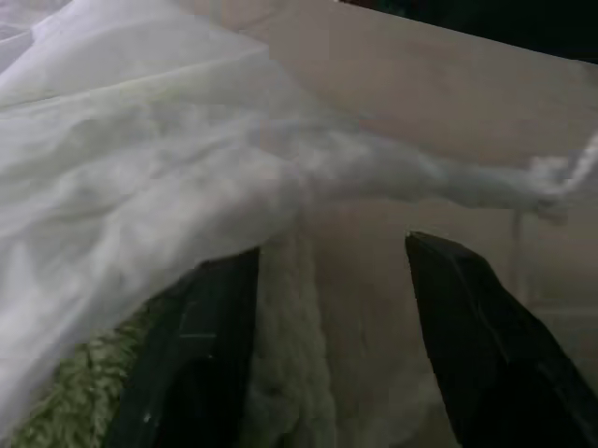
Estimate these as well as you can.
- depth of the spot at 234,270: 0.070 meters
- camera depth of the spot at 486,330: 0.063 meters
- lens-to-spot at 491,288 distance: 0.069 meters
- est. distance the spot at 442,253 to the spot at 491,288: 0.014 meters
